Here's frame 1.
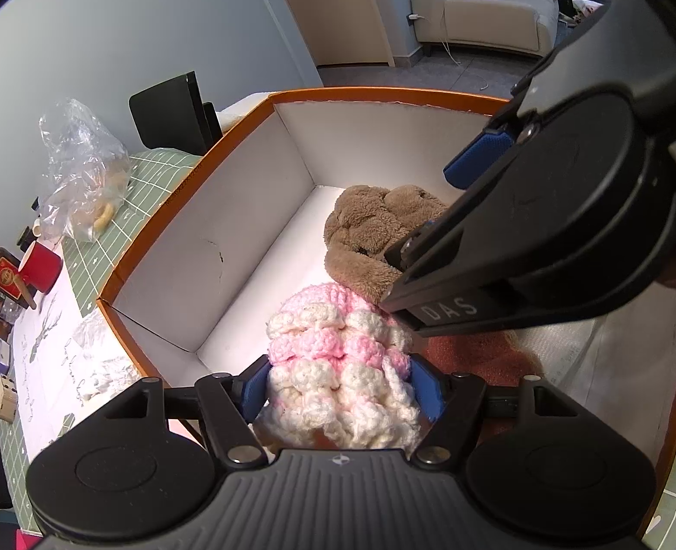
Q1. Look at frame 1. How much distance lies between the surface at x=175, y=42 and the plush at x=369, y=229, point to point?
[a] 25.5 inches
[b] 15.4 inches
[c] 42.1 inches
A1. [c] 42.1 inches

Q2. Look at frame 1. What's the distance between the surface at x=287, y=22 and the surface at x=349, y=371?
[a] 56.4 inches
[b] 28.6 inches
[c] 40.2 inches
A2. [a] 56.4 inches

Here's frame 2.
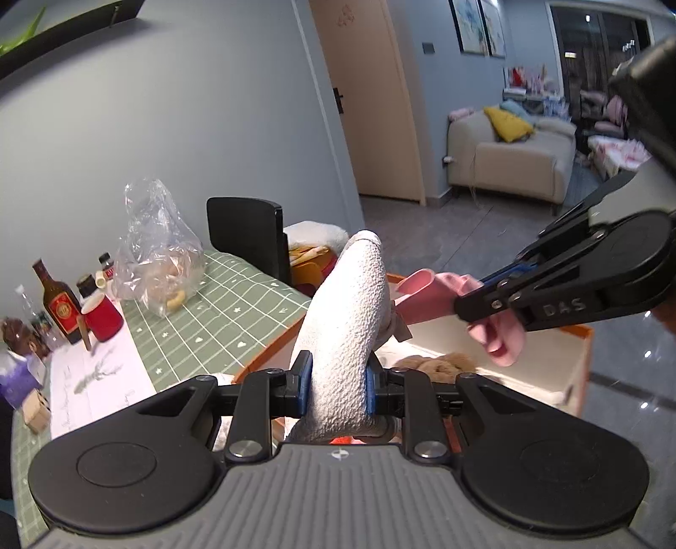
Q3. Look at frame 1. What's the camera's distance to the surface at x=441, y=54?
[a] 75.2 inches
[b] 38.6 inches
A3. [a] 75.2 inches

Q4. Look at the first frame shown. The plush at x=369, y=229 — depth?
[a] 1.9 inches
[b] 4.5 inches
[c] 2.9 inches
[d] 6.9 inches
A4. [d] 6.9 inches

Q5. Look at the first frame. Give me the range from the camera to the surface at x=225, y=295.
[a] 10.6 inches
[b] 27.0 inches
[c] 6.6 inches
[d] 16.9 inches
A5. [a] 10.6 inches

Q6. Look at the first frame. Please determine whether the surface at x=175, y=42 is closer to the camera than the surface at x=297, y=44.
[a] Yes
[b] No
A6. [a] Yes

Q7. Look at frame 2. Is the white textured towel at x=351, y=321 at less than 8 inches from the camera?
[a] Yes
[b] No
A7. [a] Yes

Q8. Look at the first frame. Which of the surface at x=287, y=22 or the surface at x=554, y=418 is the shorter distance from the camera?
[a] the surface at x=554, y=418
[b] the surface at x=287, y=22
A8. [a] the surface at x=554, y=418

